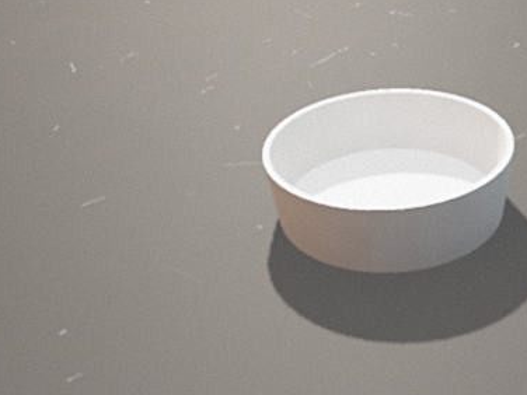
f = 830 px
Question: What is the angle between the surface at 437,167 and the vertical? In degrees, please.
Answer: 90

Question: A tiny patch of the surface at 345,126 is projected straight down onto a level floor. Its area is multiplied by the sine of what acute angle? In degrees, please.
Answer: 6

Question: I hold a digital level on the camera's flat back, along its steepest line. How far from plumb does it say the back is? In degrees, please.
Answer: 31

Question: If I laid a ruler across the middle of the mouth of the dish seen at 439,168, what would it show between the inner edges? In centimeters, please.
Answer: 8

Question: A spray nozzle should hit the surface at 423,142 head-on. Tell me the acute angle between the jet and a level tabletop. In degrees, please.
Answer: 8

